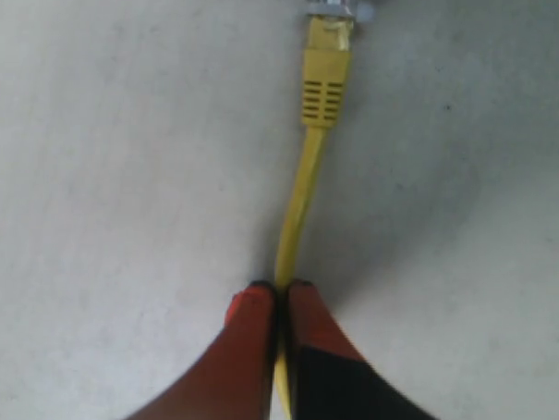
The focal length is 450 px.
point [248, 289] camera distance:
10.7 cm
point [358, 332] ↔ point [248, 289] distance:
3.9 cm
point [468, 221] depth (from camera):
12.3 cm
